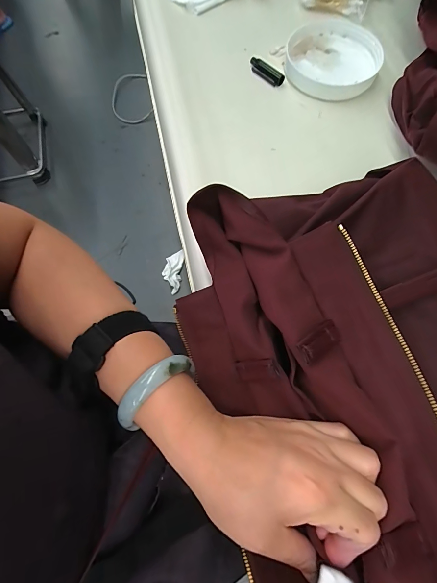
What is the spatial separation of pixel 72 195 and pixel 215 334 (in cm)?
134.5

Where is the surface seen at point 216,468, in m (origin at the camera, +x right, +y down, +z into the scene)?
(-0.001, 0.104, 0.184)

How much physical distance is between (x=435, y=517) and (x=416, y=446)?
38 mm

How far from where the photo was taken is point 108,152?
1.344 m

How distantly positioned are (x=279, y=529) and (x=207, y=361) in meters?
0.115

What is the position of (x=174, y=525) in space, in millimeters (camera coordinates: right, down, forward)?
(-44, 236, 314)

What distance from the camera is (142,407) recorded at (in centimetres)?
20.7

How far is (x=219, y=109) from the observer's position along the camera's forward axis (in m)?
0.384

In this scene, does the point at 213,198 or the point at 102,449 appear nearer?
the point at 213,198

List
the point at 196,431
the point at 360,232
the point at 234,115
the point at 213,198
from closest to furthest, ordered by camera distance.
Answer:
the point at 196,431
the point at 213,198
the point at 360,232
the point at 234,115

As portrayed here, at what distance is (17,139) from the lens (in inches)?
49.20

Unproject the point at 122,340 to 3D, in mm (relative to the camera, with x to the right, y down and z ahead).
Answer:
(-69, 35, 223)

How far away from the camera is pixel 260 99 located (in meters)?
0.370

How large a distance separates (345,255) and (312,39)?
332 mm

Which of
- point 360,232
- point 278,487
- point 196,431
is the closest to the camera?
point 278,487

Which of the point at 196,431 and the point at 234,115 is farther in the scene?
the point at 234,115

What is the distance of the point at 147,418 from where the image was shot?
0.678ft

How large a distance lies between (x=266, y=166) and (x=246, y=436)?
32.3 cm

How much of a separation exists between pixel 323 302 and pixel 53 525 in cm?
22.0

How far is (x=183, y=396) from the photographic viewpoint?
8.21 inches

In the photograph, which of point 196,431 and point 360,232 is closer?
point 196,431

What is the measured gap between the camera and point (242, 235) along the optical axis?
228 mm

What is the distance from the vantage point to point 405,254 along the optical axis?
250mm
